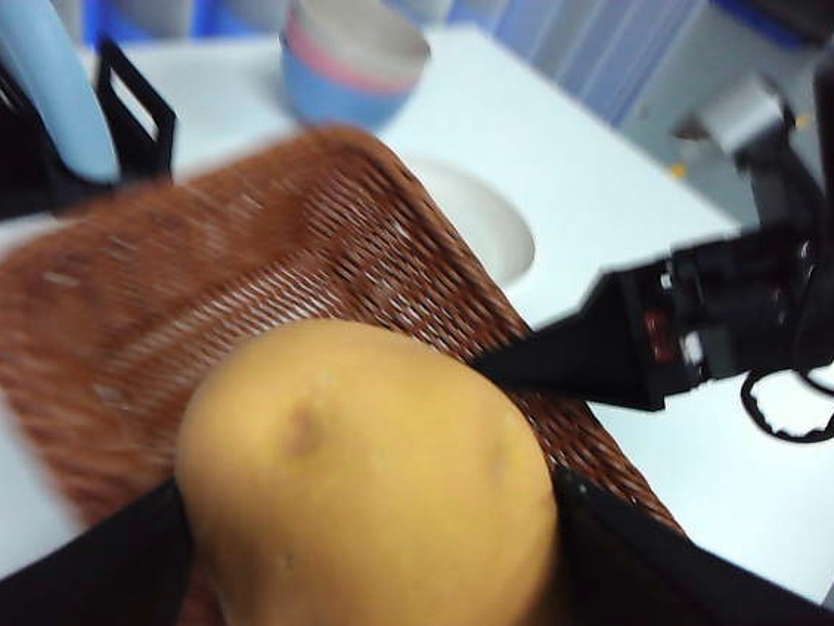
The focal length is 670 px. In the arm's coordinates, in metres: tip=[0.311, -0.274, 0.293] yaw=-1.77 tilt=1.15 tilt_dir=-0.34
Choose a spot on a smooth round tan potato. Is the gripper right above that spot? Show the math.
Smooth round tan potato: at (380, 517)
Going straight down, the gripper lands at: (375, 490)
Error right in the picture ≈ -0.009 m
Error up in the picture ≈ -0.023 m
Picture right, in the arm's axes = (cos(yaw), sin(yaw)) = (cos(-1.77), sin(-1.77)) = (-0.198, -0.980)
Picture up, in the arm's axes = (-sin(yaw), cos(yaw)) = (0.980, -0.198)
Move = error right * picture right + error up * picture up = -0.009 * (-0.198, -0.980) + (-0.023) * (0.980, -0.198) = (-0.021, 0.013) m
Goal = tip + move = (0.311, -0.274) + (-0.021, 0.013) = (0.290, -0.261) m
Length of the move = sqrt((-0.021)^2 + 0.013^2) = 0.025 m
Lined up (within 0.02 m)? 0.025 >= 0.02, so no
